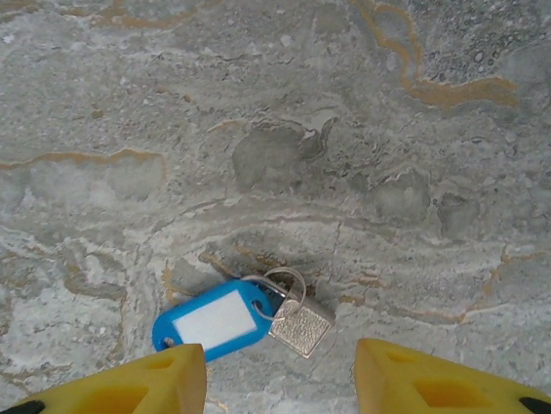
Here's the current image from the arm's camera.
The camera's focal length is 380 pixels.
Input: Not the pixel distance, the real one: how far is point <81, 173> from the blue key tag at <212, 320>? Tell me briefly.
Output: 70 mm or so.
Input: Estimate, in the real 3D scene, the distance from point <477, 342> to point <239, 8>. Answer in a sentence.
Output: It's about 131 mm.
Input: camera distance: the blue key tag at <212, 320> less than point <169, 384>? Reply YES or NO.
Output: NO.
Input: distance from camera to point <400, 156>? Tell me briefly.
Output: Estimated at 118 mm.
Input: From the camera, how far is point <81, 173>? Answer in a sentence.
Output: It's about 135 mm away.
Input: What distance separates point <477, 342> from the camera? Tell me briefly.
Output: 121 mm, roughly.
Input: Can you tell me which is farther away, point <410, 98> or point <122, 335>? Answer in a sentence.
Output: I'd go with point <122, 335>.
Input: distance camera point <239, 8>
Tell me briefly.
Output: Estimated at 120 mm.
